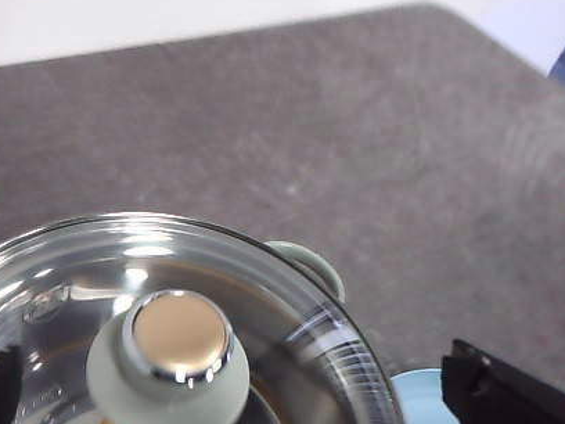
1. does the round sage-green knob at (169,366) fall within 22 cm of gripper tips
yes
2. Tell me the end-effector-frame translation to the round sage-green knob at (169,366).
left: 2.6 cm, down: 6.3 cm and forward: 9.9 cm
